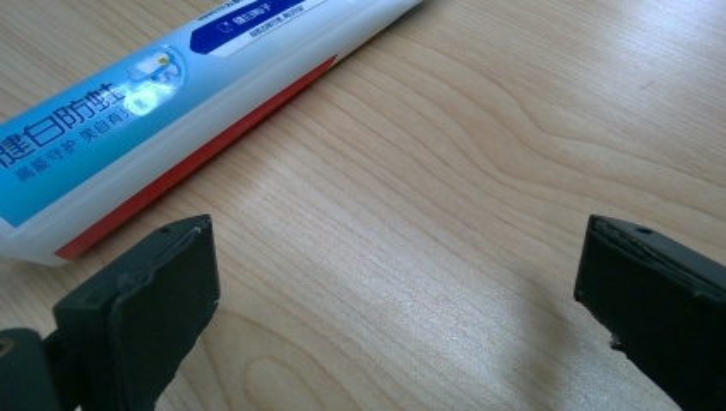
(1) Pixel (237, 57) and pixel (613, 28): which one is nearer to the camera?
Solution: Pixel (237, 57)
(2) Depth reading at pixel (300, 125)? Write numbers in words.
Solution: Fourteen centimetres
(3) How far is pixel (517, 288) from where the picture was taken? Write numbers in words.
Solution: Eleven centimetres
(4) Measure the straight-line distance from pixel (96, 185) to pixel (237, 57). Write numbers in words.
Solution: Six centimetres
(5) How much greater is the camera distance to pixel (488, 60) than to pixel (117, 184)? Write numbers in words.
Solution: Five centimetres
(6) Pixel (96, 185) is how far from the camera? Write numbers in words.
Solution: Ten centimetres
(7) Could you work out the distance between pixel (300, 125) and pixel (613, 28)? Write numbers in words.
Solution: Fourteen centimetres
